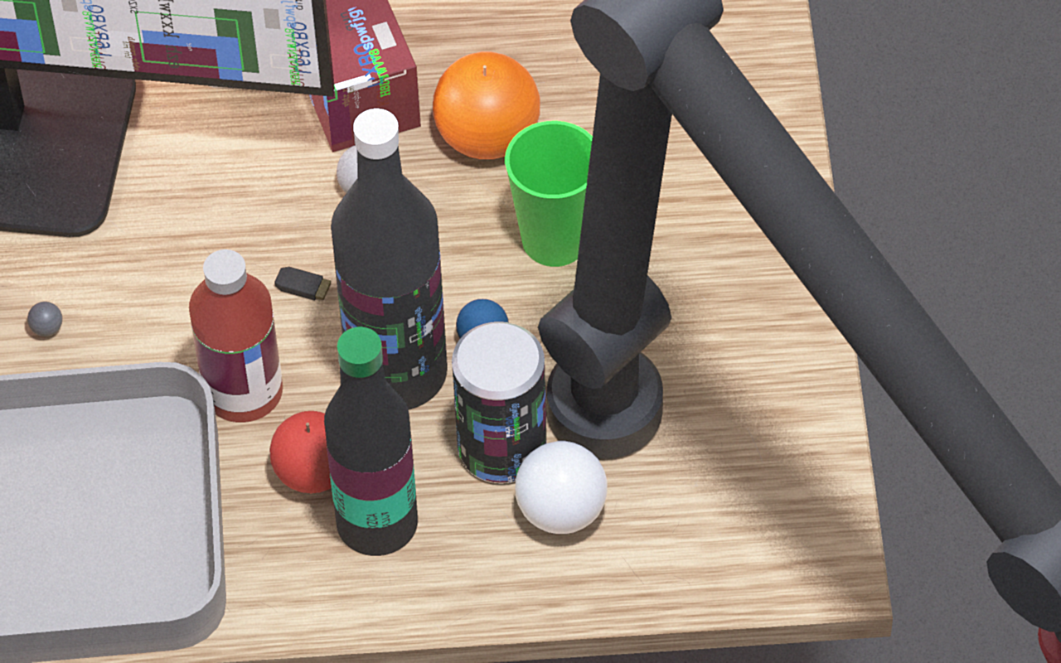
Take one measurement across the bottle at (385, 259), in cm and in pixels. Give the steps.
Physical size ≈ 7.4 cm
Edges: (335, 263), (440, 256)
Size in the image = √((440 - 335)² + (263 - 256)²) = 105 px
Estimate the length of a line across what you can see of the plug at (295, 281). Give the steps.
Physical size ≈ 4.1 cm
Edges: (276, 276), (328, 290)
Size in the image = √((328 - 276)² + (290 - 276)²) = 54 px
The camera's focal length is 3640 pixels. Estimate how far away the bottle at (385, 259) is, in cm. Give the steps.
Distance from the camera = focal length × physical size / size in the image = 3640 × 7.4 / 105 = 256.5 cm
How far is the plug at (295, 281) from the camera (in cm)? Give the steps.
Distance from the camera = focal length × physical size / size in the image = 3640 × 4.1 / 54 = 276.4 cm
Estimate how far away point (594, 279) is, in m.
2.51
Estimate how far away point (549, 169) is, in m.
2.76
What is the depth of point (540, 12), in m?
2.92
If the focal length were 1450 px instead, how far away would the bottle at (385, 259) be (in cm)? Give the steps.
Distance from the camera = focal length × physical size / size in the image = 1450 × 7.4 / 105 = 102.2 cm
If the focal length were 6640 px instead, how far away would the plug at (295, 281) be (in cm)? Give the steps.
Distance from the camera = focal length × physical size / size in the image = 6640 × 4.1 / 54 = 504.1 cm
